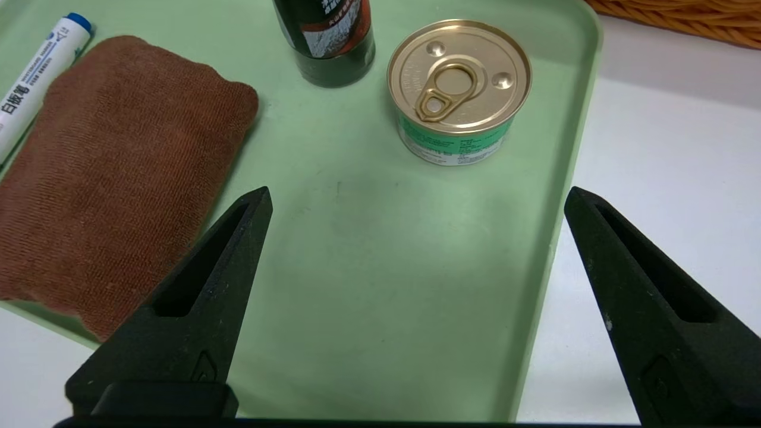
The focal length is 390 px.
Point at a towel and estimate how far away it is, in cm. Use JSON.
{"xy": [112, 172], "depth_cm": 15.9}
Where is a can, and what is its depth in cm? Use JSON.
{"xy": [458, 89], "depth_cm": 18.0}
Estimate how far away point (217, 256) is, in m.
0.091
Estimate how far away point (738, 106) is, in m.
0.206
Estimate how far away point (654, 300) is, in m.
0.075
